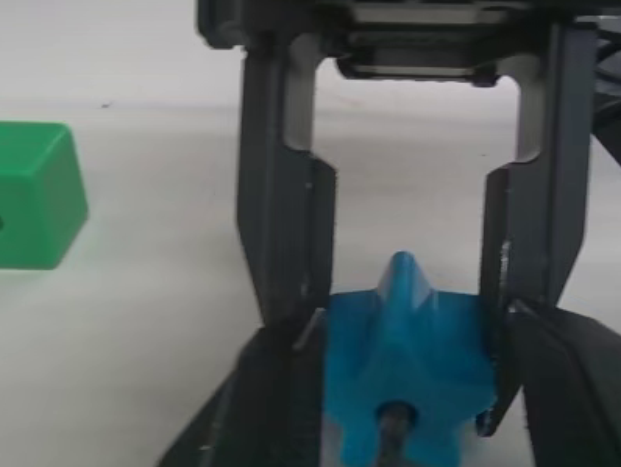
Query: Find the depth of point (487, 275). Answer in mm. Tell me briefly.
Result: The camera's distance to point (487, 275) comes out to 109 mm.
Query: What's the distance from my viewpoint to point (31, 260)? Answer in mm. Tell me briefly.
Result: The distance between the lens and point (31, 260) is 166 mm.
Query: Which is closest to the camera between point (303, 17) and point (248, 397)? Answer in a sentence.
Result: Between point (303, 17) and point (248, 397), the one closer to the camera is point (248, 397).
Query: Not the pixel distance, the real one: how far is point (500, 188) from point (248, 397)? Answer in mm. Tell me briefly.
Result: Between point (500, 188) and point (248, 397), the distance is 60 mm.
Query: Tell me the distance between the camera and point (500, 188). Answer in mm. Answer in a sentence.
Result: The estimated depth of point (500, 188) from the camera is 106 mm.
